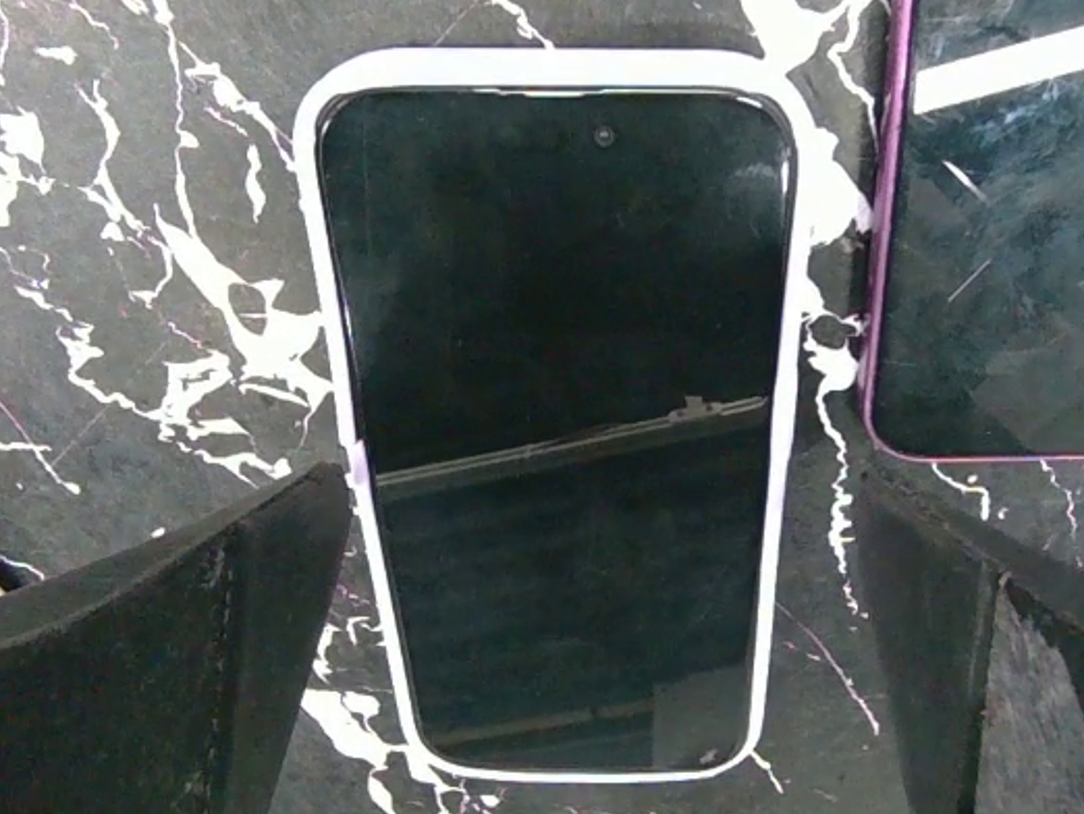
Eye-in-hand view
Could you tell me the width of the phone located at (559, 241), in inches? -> 3.0 inches, roughly.
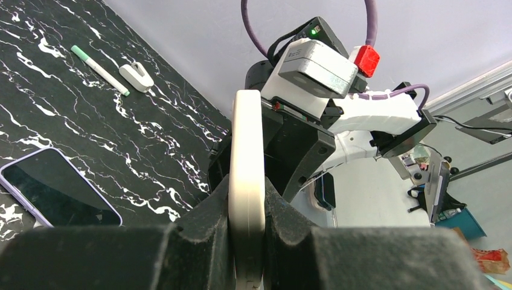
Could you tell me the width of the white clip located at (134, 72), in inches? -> 1.7 inches, roughly.
